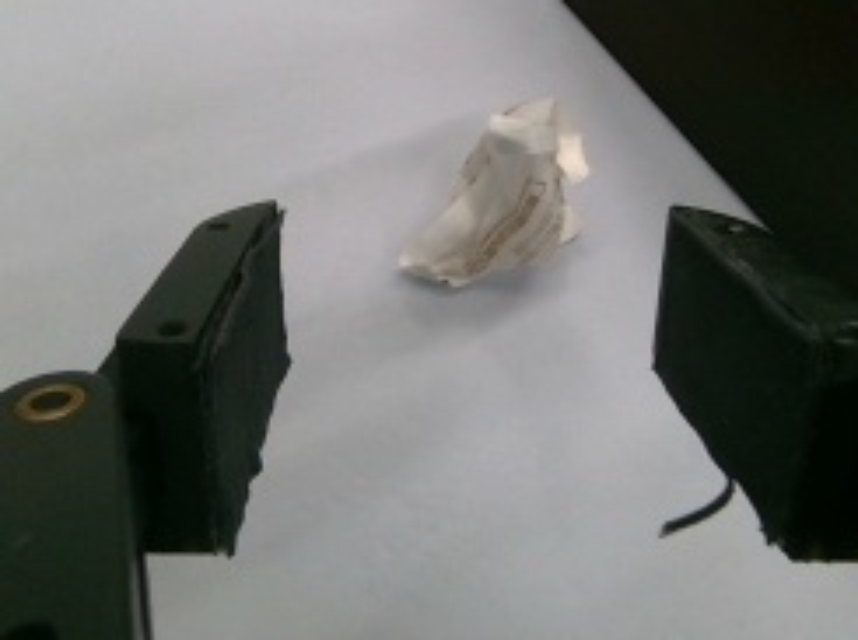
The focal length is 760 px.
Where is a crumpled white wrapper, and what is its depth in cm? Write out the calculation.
Location: (506, 194)
Endpoints: (460, 174), (562, 242)
Apparent size = √((562 - 460)² + (242 - 174)²) = 123 px
Actual size ≈ 2.7 cm
Distance from the camera = focal length · actual size / apparent size = 760 · 2.7 / 123 = 16.7 cm
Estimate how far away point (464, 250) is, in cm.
17.0
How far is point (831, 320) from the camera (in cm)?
7.0
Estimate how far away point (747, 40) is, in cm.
17.2
